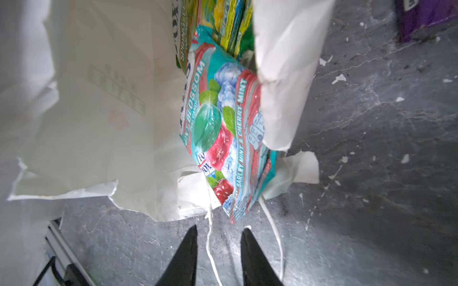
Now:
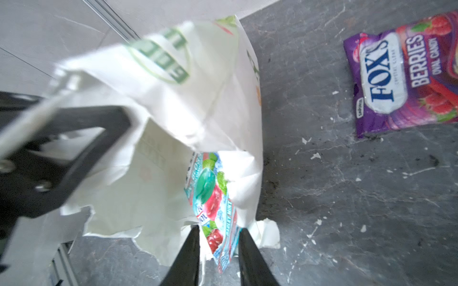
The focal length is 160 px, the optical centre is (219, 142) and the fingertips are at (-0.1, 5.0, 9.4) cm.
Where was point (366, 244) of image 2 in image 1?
[409, 176]
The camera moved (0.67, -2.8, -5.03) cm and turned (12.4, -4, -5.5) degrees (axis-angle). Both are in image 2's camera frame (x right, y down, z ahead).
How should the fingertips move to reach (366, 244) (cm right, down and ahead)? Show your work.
Match in image 1: (409, 176)
Lens distortion: small
With the camera's turn undone = (409, 176) rotated by (-12.4, 4, 5.5) degrees = (452, 243)
Disparity in x = 452 - 366 = 86 px
Pixels from centre = 452 - 219 = 233 px
Depth = (focal length * move right - pixels from centre * move ahead) / disparity = (160 * 0.67 - 233 * (-5.03)) / 86 = (107.2 - (-1171.99)) / 86 = 1279.19 / 86 = 14.9 cm
Right of the camera ≈ 13.8 cm
Down from the camera ≈ 8.8 cm
From the fingertips = (right, down, depth) - fingertips = (13.8, 8.8, 14.9) - (-0.1, 5.0, 9.4) = (13.9, 3.8, 5.5) cm
Between the fingers? no
